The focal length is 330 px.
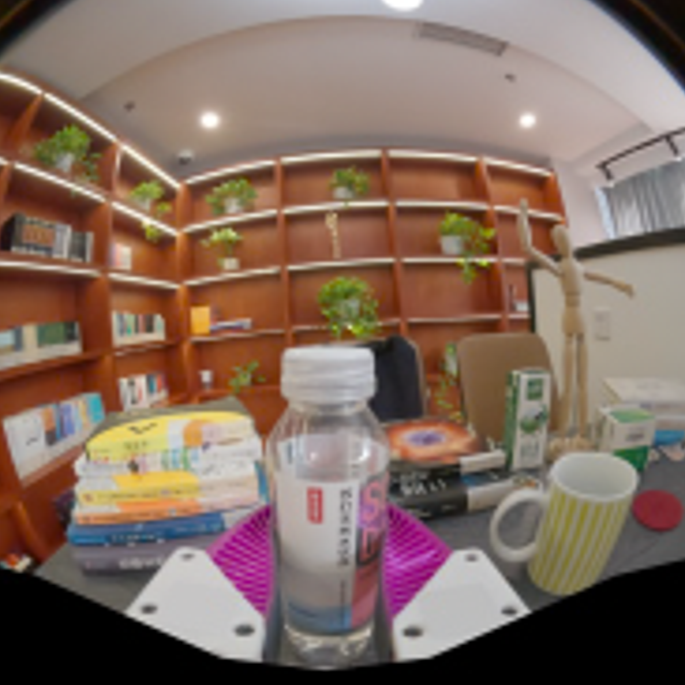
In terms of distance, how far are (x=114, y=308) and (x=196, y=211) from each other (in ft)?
3.694

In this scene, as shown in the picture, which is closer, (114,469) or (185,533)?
(185,533)

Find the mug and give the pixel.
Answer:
[574, 522]

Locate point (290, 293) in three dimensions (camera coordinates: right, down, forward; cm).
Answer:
(-39.5, -37.6, 245.6)

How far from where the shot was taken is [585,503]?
14.2cm

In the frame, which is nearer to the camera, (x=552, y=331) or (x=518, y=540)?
(x=518, y=540)

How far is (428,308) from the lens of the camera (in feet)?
7.825

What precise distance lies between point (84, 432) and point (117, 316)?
80.2 cm

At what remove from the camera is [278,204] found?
7.183 feet

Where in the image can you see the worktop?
[671,544]

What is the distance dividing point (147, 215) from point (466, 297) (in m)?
2.382

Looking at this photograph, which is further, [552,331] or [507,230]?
[507,230]

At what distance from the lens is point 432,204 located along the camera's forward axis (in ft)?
7.243

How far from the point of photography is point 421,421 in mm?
469

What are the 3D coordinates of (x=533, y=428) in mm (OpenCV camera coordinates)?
(247, 104, 358)

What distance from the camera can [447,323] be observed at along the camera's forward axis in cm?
242.3

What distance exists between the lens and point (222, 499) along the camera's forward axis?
0.920 feet

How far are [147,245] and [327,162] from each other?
5.106 ft

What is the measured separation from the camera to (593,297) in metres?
0.830
